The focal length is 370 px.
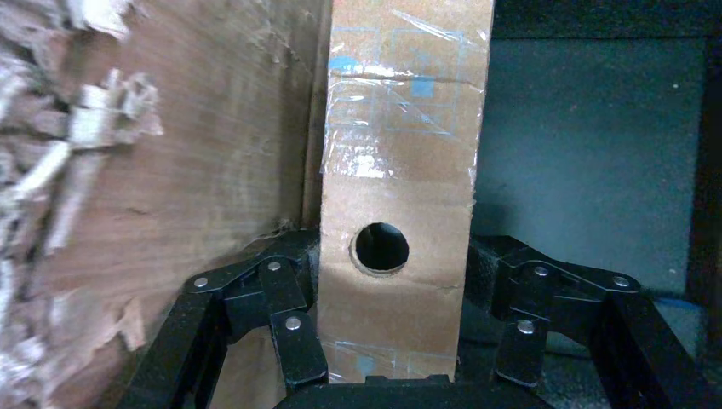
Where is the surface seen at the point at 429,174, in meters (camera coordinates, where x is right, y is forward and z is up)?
(0.023, 0.126, 0.012)

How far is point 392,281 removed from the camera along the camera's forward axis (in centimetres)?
13.1

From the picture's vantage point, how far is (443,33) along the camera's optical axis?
0.121 m

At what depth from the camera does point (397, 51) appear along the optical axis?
12.4 centimetres

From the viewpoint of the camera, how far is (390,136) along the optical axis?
12.7 centimetres

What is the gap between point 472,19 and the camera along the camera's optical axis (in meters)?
0.119

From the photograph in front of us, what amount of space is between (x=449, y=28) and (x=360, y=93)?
3.6 cm

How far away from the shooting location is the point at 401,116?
12.6cm

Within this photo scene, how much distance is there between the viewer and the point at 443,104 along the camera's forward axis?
0.404ft

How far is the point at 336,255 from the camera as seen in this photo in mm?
133

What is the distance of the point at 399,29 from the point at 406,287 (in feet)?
0.289

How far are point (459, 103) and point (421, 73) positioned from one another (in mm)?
16

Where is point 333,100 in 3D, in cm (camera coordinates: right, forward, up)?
(-1.0, 12.9, 3.8)

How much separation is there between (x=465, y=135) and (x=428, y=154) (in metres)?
0.013

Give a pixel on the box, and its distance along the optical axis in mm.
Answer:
[399, 162], 127 mm
